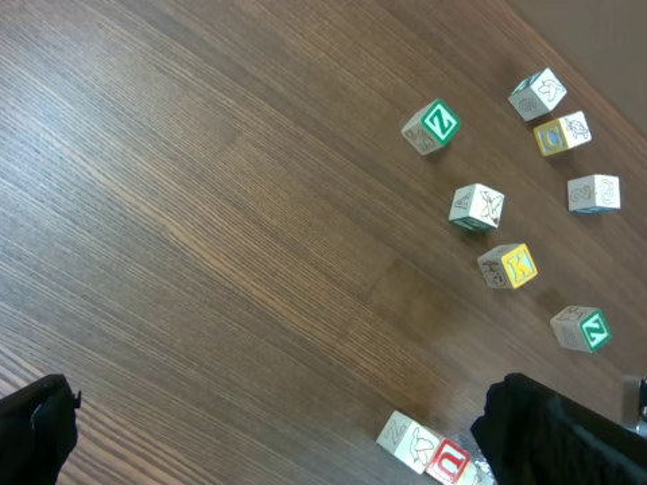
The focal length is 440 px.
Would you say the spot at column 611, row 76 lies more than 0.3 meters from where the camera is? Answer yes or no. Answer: yes
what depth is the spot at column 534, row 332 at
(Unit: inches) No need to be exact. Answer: 17 inches
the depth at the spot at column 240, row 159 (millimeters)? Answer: 336 millimeters
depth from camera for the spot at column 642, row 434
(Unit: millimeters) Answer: 279 millimeters
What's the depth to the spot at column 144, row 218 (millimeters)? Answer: 307 millimeters
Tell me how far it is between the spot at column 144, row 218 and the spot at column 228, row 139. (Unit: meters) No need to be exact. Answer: 0.09 meters
